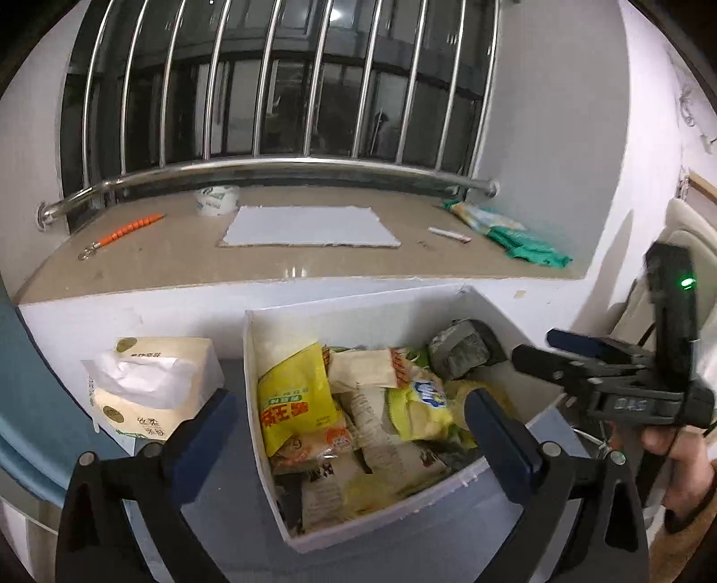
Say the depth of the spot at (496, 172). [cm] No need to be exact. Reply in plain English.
The distance from the camera to the spot at (496, 172) is 73 cm.

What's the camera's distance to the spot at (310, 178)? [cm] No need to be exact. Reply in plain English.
Looking through the camera, the spot at (310, 178) is about 74 cm away.

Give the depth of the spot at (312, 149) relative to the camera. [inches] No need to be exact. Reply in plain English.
The spot at (312, 149) has a depth from the camera of 25 in.

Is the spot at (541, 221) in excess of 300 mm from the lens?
yes

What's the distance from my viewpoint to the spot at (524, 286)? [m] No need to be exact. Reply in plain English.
The camera sees the spot at (524, 286) at a depth of 0.43 m.

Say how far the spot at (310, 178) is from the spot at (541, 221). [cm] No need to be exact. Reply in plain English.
The vector from the spot at (310, 178) to the spot at (541, 221) has a length of 68 cm.

